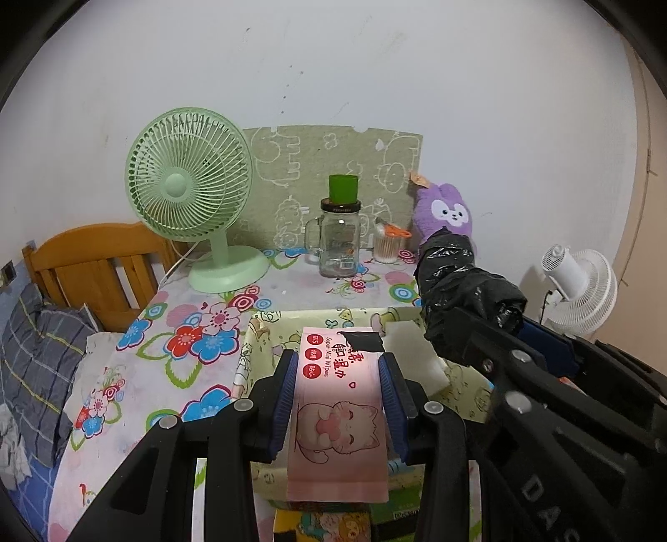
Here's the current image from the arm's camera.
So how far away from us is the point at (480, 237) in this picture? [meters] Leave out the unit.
0.604

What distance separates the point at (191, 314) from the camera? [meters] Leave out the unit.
0.375

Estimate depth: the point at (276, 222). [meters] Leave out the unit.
0.562

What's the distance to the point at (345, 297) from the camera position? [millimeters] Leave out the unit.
434

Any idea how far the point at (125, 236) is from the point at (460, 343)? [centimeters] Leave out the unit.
74.1

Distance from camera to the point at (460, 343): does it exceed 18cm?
No

